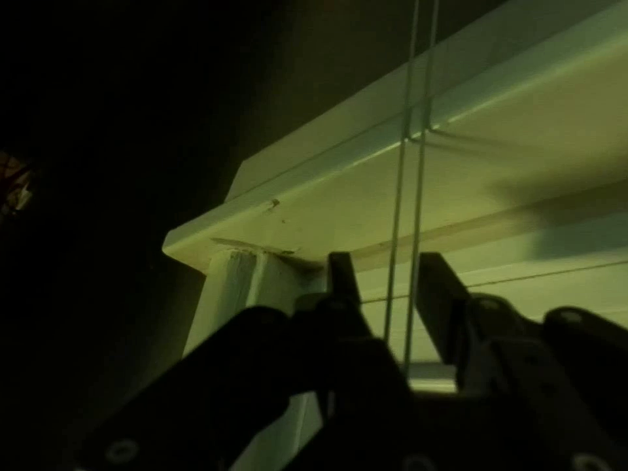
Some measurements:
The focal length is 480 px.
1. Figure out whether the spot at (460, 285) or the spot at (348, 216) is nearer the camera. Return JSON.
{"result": "spot at (460, 285)"}
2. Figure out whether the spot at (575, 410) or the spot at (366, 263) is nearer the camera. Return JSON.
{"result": "spot at (575, 410)"}
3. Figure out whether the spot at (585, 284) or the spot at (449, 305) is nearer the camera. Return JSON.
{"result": "spot at (449, 305)"}
